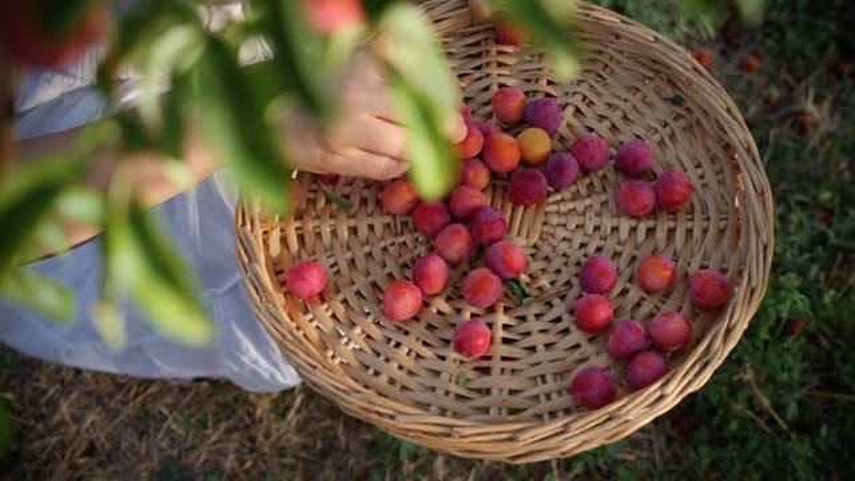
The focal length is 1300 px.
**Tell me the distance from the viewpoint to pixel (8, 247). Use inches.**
27.2

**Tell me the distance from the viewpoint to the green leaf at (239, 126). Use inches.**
26.6

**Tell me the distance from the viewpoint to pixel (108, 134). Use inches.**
27.9

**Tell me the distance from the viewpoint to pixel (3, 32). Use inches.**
26.3

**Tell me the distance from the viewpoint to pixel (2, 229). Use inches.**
27.2

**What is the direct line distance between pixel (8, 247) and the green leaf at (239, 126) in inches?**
5.5

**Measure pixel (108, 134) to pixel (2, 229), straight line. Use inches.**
3.0

